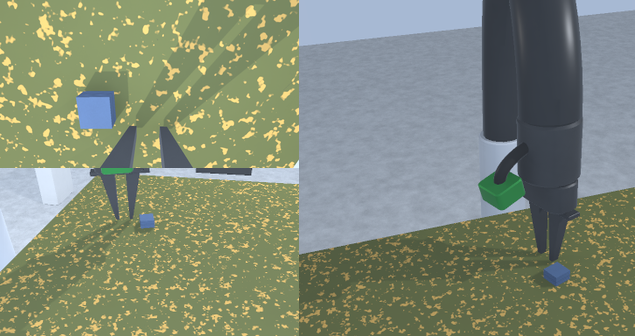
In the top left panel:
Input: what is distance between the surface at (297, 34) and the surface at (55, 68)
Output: 0.163m.
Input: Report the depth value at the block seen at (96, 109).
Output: 0.110m.
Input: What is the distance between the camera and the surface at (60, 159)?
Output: 0.137m.
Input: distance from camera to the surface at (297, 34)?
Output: 0.107m.
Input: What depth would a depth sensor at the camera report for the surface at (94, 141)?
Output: 0.132m.
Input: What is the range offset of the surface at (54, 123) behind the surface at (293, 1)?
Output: 0.026m.
